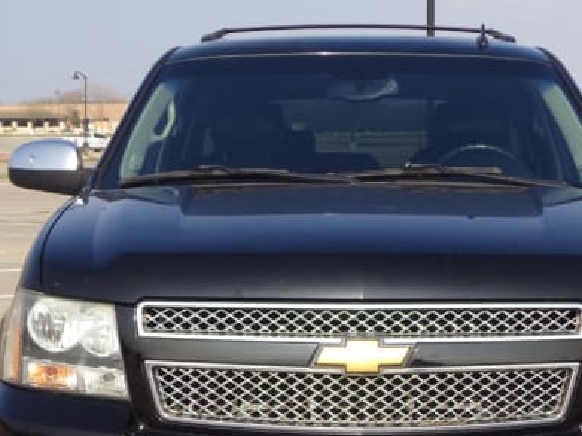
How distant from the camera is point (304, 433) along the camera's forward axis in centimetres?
405

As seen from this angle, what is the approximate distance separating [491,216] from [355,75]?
139 centimetres

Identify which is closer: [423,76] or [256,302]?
[256,302]

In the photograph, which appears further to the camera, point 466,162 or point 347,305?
point 466,162

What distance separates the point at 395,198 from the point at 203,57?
1.53 metres

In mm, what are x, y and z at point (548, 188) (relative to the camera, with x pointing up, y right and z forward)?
(96, 825, 5179)

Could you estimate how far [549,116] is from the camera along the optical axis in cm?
579

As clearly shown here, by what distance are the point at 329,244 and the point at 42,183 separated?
1.89 m

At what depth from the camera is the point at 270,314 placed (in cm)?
411

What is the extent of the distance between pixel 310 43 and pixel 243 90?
462mm

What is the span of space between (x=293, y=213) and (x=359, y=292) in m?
0.57

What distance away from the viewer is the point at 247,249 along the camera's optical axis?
425 cm

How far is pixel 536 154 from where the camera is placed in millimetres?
5584

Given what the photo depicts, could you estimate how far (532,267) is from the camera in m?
4.18

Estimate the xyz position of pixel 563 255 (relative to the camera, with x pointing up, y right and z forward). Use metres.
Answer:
(-0.10, 0.72, 4.25)

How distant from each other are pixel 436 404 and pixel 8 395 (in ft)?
3.79

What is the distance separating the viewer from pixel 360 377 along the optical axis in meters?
4.06

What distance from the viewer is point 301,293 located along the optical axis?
4093 millimetres

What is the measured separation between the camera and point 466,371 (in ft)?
13.4

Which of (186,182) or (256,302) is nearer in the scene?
(256,302)

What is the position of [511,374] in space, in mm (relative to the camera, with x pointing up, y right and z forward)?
(-398, 561, 4102)
